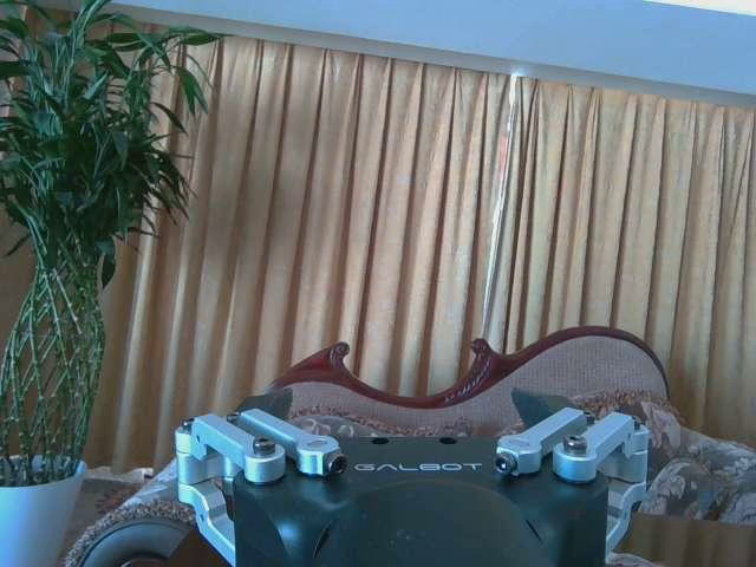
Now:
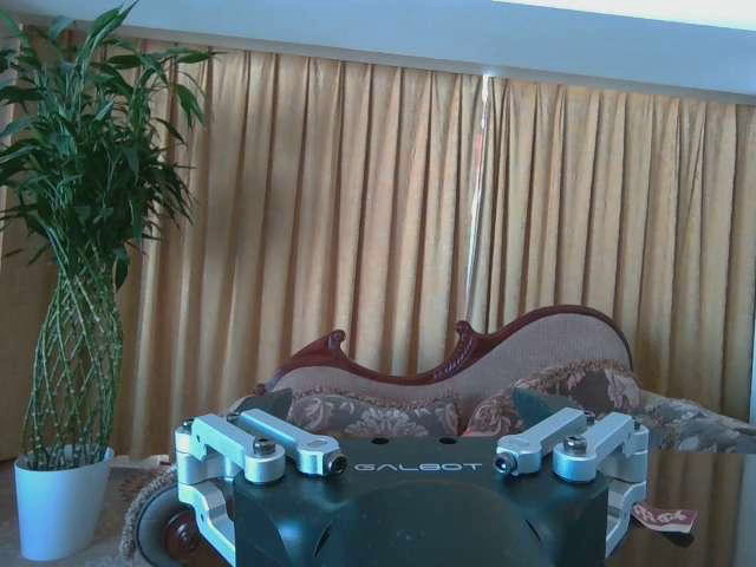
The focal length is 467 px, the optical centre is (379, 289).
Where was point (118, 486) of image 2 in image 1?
[96, 501]
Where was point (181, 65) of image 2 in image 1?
[186, 48]
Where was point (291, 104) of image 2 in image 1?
[304, 98]
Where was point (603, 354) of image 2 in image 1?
[638, 385]
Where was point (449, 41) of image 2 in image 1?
[477, 33]
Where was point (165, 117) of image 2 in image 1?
[169, 106]
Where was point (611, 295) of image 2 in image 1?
[643, 318]
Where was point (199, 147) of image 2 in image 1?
[203, 140]
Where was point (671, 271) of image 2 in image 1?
[710, 294]
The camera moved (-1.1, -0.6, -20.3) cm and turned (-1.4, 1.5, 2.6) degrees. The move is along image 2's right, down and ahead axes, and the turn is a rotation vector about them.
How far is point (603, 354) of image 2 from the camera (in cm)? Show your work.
In image 1: (638, 385)
Lens distortion: small
Corrected for the turn = (638, 385) rotated by (1.4, -1.5, -2.6) degrees = (625, 361)
Parallax in x = 625 - 603 = 22 px
Pixels from centre = 625 - 379 = 246 px
Depth = (focal length * move right - pixels from centre * move ahead) / parallax = (467 * (-1.1) - 246 * (-20.3)) / 22 = (-513.7 - (-4993.8)) / 22 = 4480.1 / 22 = 203.6 cm
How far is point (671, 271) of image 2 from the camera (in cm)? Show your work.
In image 1: (710, 294)
Lens distortion: small
Corrected for the turn = (710, 294) rotated by (1.4, -1.5, -2.6) degrees = (692, 268)
Parallax in x = 692 - 671 = 21 px
Pixels from centre = 692 - 379 = 313 px
Depth = (focal length * move right - pixels from centre * move ahead) / parallax = (467 * (-1.1) - 313 * (-20.3)) / 21 = (-513.7 - (-6353.9)) / 21 = 5840.2 / 21 = 278.1 cm
